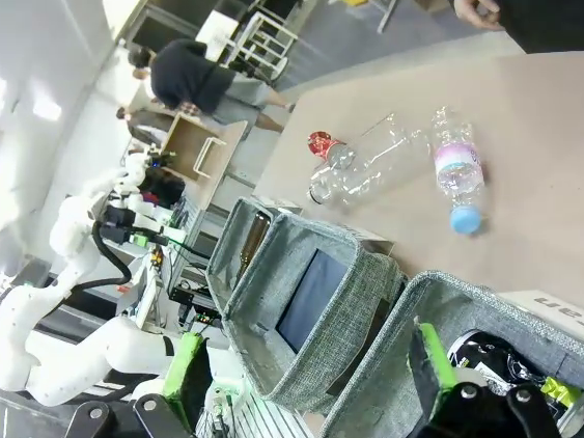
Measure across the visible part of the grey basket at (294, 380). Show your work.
Physical size ≈ 22.5 cm
Edges: (256, 390), (350, 233)
Size in the image = √((350 − 256)² + (390 − 233)²) = 183 px
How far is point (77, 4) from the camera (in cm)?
301.7
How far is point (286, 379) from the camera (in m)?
0.398
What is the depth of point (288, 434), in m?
0.744
